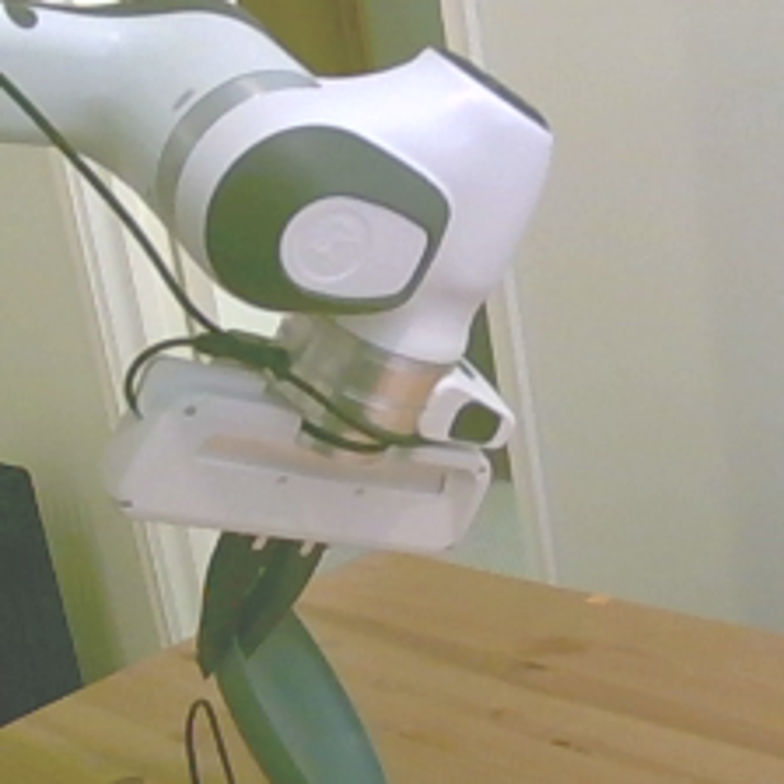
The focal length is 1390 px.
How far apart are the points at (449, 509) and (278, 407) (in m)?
0.126
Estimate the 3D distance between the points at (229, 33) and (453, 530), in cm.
28.6
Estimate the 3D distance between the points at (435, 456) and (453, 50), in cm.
20.5
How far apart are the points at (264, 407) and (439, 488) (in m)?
0.119
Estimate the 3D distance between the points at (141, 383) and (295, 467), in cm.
8.7
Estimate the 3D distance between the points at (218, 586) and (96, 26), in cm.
28.5
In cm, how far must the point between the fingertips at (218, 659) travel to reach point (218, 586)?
4.9
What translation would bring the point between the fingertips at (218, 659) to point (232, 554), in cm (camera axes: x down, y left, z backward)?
-6.1, -1.7, 3.8
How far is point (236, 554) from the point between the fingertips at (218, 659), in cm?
7.7
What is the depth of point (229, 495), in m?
0.668
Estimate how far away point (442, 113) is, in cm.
59.8
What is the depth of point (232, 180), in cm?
54.5
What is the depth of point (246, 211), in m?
0.548
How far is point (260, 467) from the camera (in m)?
0.669
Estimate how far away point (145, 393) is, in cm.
63.4
